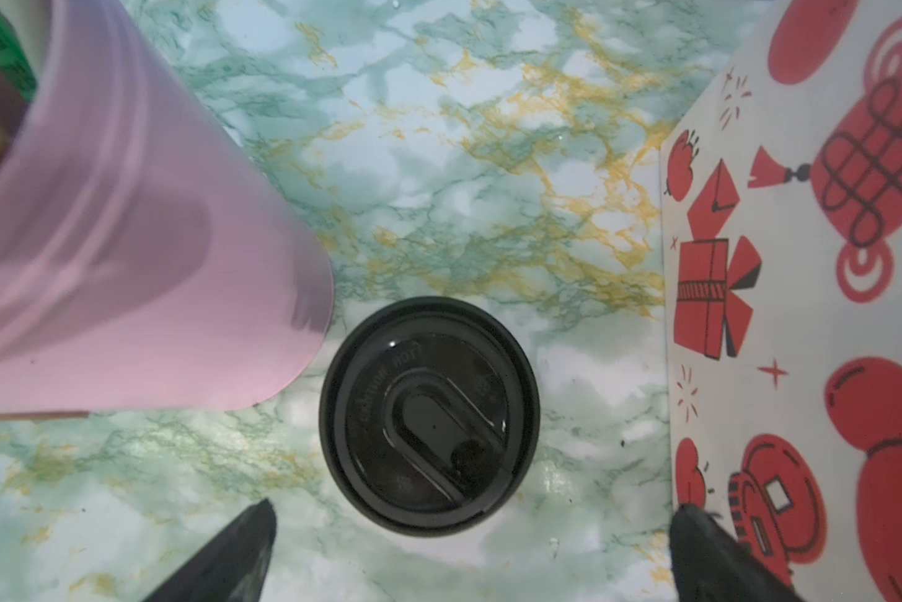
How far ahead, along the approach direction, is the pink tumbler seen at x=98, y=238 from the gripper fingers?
0.015 meters
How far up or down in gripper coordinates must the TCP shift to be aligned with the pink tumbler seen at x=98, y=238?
0.060 meters up
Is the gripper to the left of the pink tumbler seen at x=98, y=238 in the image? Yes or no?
No
